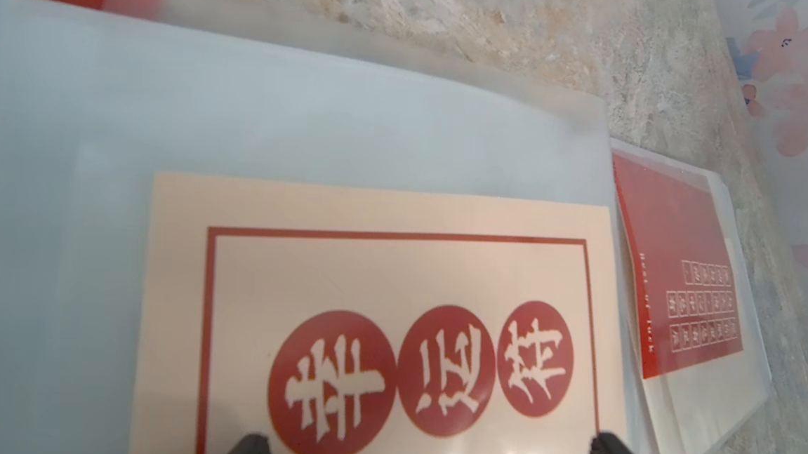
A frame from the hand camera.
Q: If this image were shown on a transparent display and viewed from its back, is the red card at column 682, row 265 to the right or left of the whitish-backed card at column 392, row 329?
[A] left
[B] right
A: [A]
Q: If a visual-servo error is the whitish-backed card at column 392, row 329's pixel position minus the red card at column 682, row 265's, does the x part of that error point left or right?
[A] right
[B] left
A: [B]
